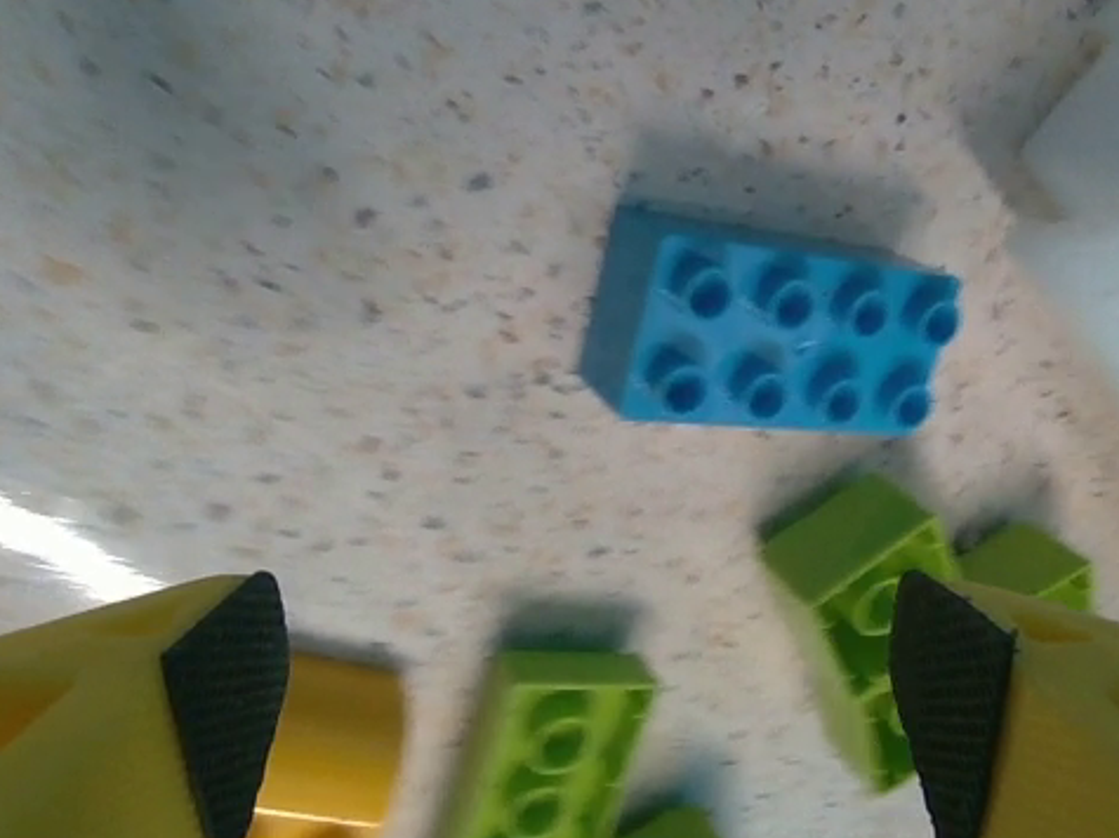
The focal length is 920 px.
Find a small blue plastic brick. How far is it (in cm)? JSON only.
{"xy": [726, 326], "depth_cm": 14.9}
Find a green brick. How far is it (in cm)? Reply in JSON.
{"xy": [564, 714], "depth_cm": 17.1}
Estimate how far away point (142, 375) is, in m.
0.14
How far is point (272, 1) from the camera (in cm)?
12.8
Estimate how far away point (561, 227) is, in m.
0.15
